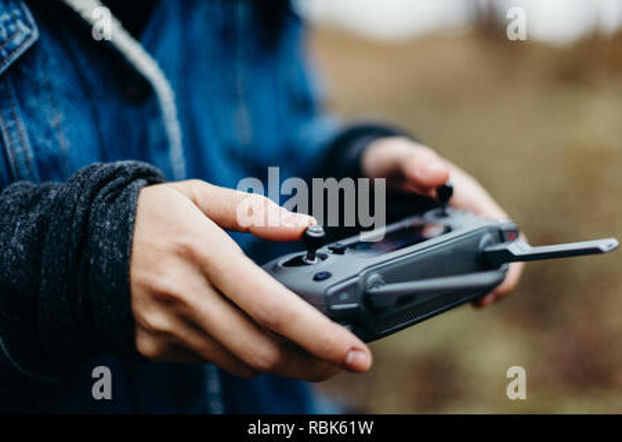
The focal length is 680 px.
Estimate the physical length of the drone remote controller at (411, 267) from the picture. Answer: 170 millimetres
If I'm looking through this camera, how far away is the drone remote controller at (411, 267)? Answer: 339 millimetres
